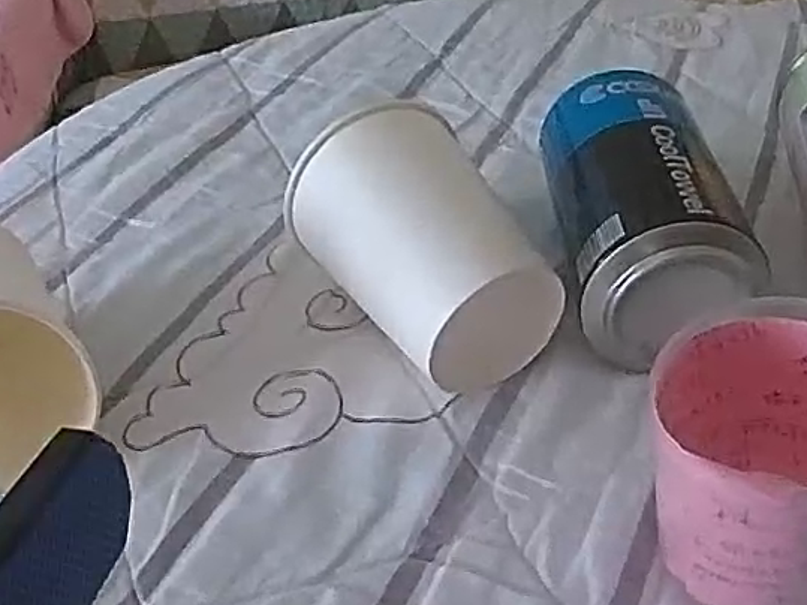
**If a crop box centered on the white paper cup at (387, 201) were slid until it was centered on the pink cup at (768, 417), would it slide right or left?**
right

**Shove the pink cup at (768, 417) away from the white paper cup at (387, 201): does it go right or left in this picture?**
right

